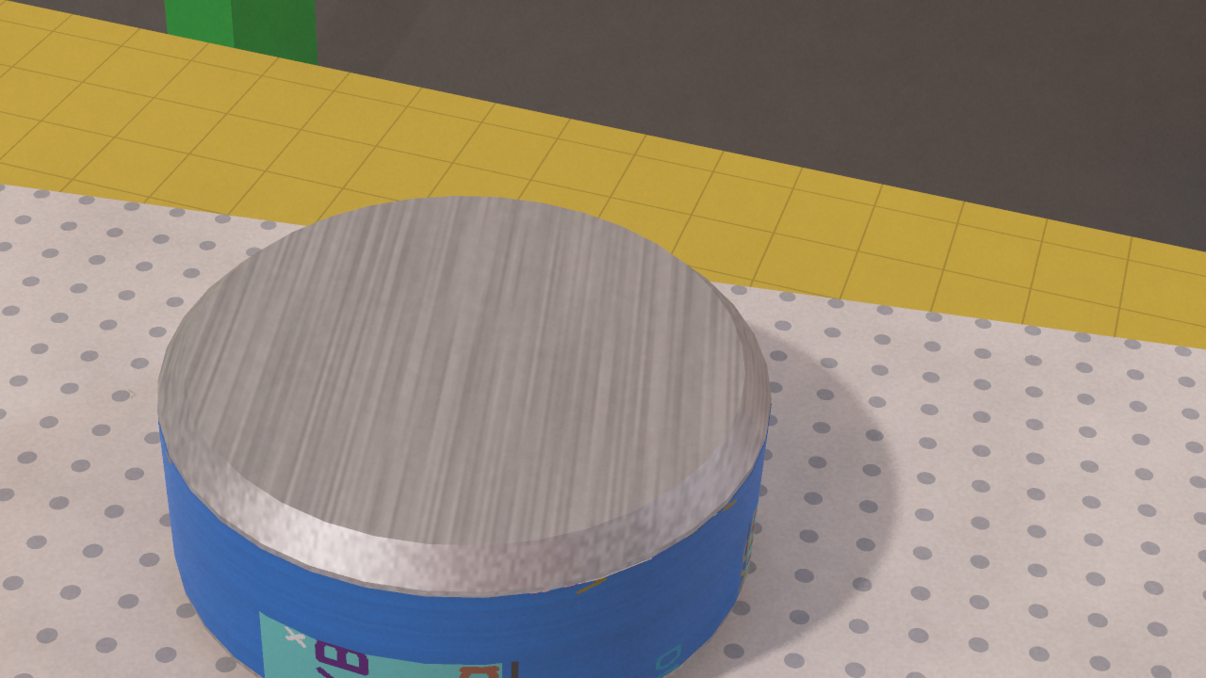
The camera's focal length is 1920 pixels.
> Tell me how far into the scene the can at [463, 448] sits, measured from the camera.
25.0 cm
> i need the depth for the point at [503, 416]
25.6 cm
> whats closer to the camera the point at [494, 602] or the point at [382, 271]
the point at [494, 602]
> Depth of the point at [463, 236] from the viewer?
28.8 cm
